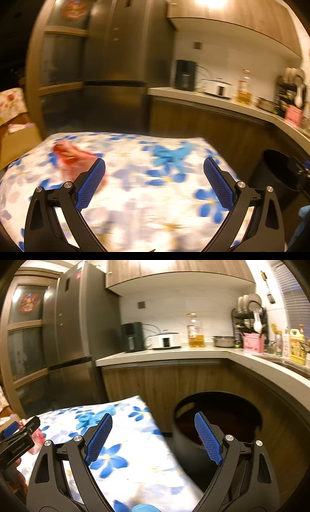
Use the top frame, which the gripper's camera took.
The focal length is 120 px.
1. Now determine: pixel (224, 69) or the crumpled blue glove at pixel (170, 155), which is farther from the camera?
pixel (224, 69)
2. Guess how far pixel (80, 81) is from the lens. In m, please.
~1.056 m
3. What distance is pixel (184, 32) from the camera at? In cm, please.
~105.8 cm
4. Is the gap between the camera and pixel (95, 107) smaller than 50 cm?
no
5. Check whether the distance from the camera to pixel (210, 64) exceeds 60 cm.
yes
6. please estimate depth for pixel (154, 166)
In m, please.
~0.308 m
